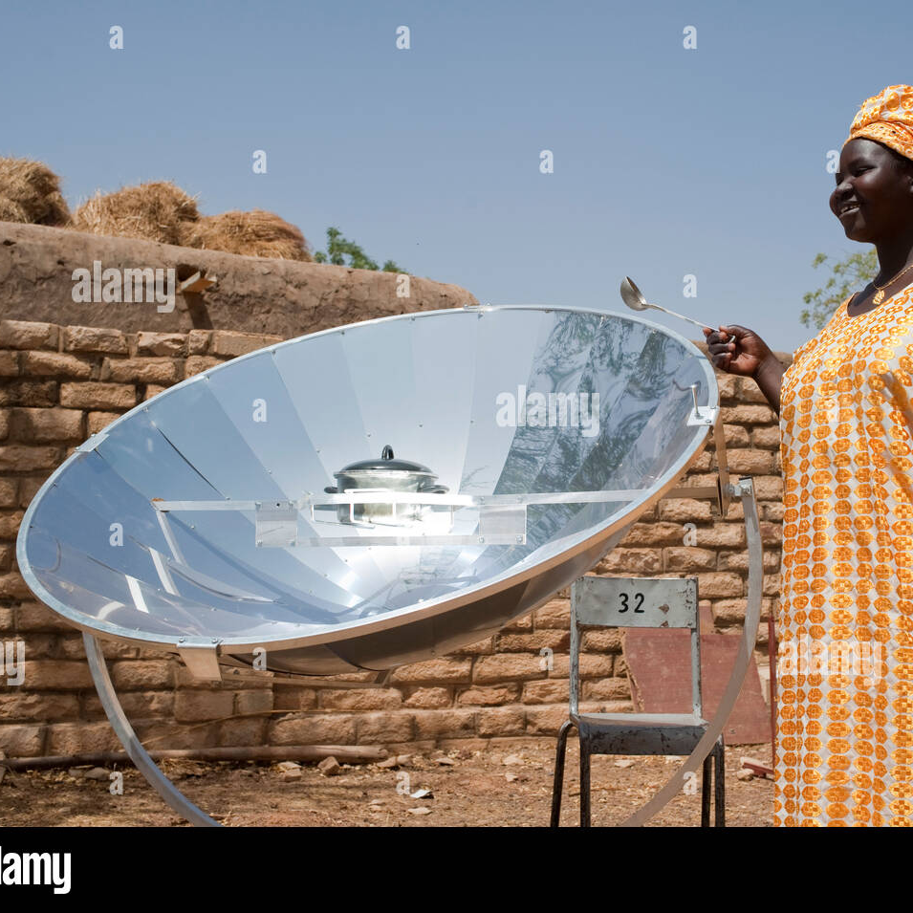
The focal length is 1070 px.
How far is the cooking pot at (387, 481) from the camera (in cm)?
292.0
